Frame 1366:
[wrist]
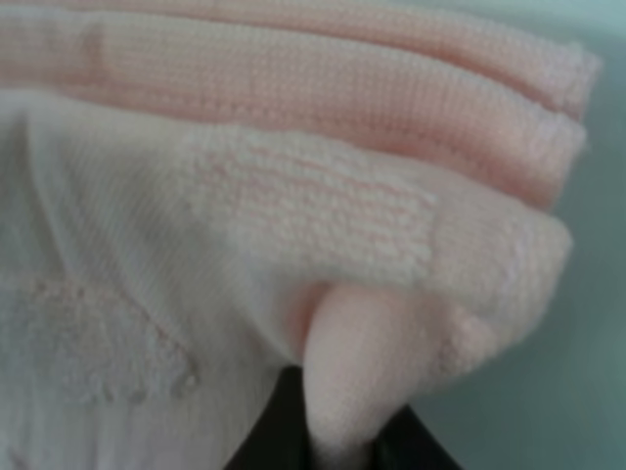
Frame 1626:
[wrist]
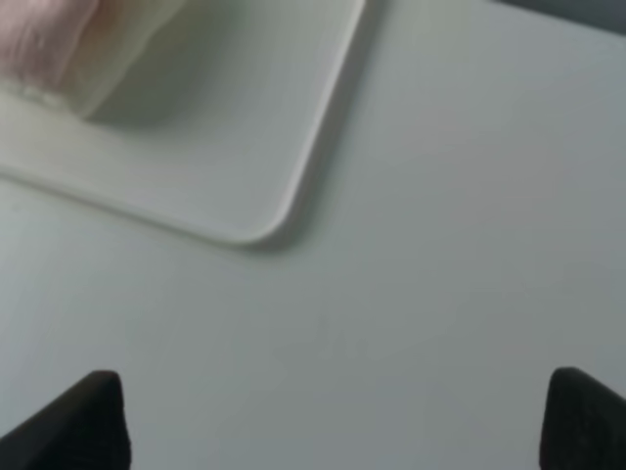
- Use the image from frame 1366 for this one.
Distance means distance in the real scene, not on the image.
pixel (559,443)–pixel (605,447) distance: 0.8cm.
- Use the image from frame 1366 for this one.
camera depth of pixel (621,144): 9.3cm.
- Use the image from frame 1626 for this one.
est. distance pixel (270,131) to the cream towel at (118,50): 10.2cm.
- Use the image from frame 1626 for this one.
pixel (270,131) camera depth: 38.5cm.
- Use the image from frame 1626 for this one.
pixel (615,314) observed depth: 36.5cm.
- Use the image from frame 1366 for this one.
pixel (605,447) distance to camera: 11.4cm.
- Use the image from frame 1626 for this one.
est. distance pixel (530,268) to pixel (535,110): 10.7cm.
